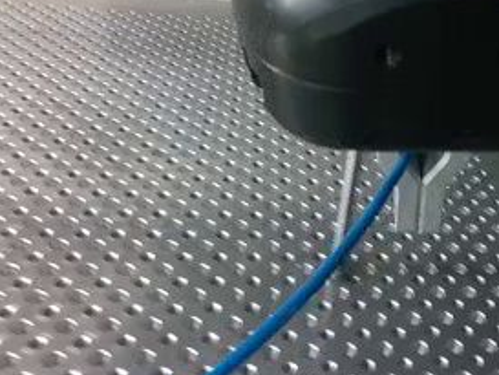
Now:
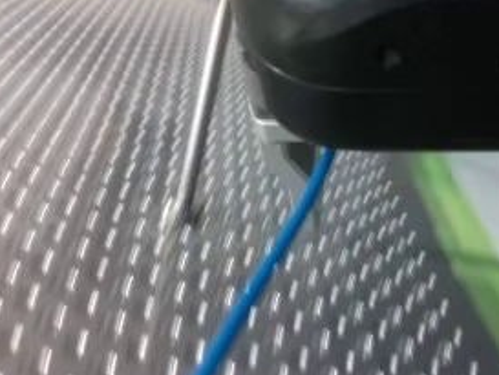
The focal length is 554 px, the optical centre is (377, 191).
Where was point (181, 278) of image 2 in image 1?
[351, 337]
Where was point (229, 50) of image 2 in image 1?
hidden
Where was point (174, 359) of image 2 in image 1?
out of view
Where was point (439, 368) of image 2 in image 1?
out of view
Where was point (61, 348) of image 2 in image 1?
out of view
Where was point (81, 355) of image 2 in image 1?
out of view
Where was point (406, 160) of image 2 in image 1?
out of view
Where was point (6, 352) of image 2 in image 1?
out of view
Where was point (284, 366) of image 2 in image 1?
out of view
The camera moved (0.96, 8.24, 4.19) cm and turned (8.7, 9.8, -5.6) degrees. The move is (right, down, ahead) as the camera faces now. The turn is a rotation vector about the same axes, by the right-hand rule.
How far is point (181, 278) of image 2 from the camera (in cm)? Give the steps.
In image 1: (351, 337)
Lens distortion: small
Corrected for the turn = (351, 337) rotated by (-8.7, -9.8, 5.6) degrees = (230, 428)
Disparity in y = 428 - 278 = 150 px
Pixels from centre = 428 - 191 = 237 px
Depth = (focal length × move down - pixels from centre × move ahead) / disparity = (554 × 8.24 - 237 × 4.19) / 150 = (4564.96 - 993.03) / 150 = 3571.93 / 150 = 23.8 cm
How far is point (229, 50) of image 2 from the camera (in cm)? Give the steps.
In image 1: hidden, so can't triangulate
Depth ≈ 53.1 cm
